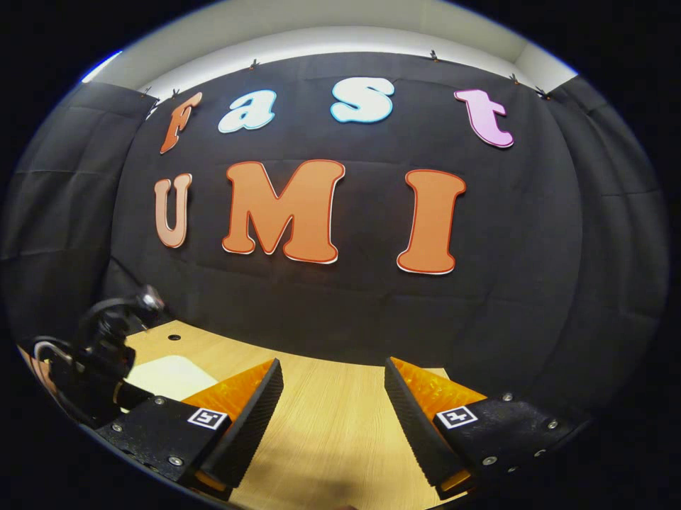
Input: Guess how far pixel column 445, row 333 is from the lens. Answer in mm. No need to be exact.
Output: 539
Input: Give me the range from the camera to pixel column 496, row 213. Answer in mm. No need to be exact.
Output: 471
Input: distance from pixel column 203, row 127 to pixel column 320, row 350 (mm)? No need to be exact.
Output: 964
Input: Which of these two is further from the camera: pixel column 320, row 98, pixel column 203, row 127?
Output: pixel column 203, row 127
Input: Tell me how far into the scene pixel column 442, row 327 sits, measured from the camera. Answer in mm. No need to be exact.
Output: 539
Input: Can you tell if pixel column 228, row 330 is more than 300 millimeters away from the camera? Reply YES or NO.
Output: YES
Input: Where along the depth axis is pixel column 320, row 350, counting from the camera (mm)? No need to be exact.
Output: 618
